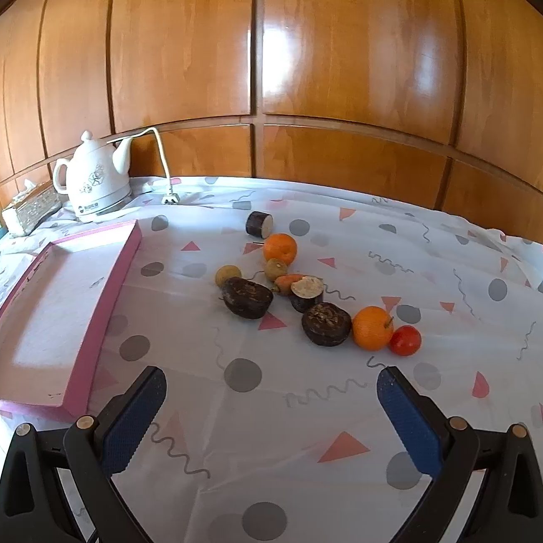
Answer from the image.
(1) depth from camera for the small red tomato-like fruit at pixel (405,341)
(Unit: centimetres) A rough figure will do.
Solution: Depth: 20 centimetres.
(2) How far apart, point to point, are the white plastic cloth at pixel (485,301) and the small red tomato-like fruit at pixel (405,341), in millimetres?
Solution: I get 177 millimetres.
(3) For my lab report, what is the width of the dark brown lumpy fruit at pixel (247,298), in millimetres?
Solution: About 49 millimetres, judging by the image.
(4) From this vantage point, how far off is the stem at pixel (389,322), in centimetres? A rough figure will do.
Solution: The stem at pixel (389,322) sits about 20 centimetres away.
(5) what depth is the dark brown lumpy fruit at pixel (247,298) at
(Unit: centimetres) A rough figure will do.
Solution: Estimated at 22 centimetres.
